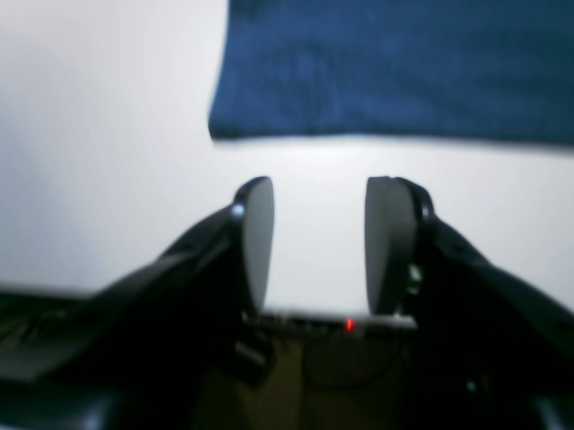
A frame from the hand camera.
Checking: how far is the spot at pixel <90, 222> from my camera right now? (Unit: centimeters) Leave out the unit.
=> 23.2
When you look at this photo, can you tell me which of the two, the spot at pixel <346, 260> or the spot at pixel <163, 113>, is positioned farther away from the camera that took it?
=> spot at pixel <163, 113>
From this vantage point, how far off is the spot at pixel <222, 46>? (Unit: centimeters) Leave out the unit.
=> 22.6
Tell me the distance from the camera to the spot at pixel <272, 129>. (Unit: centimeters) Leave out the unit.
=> 20.6
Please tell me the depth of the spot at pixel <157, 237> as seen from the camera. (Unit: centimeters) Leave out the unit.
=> 21.6
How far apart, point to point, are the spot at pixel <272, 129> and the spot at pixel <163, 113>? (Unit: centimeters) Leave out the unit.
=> 7.9
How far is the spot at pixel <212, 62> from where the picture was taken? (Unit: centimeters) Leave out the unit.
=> 22.6
